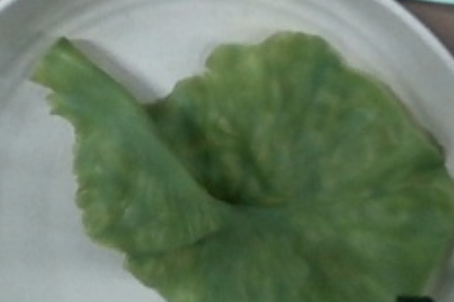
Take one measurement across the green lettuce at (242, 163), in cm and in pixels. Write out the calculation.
Physical size ≈ 9.4 cm
Opposite edges: (140, 280), (338, 55)
Size in pixels = √((338 - 140)² + (280 - 55)²) = 300 px
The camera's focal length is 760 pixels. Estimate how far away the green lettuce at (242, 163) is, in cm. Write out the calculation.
Depth = focal length × physical size / size in pixels = 760 × 9.4 / 300 = 23.8 cm
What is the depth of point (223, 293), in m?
0.24
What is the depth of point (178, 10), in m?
0.23
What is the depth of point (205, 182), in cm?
23.6
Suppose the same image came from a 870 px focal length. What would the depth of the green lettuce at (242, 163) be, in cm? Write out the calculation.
Depth = focal length × physical size / size in pixels = 870 × 9.4 / 300 = 27.3 cm
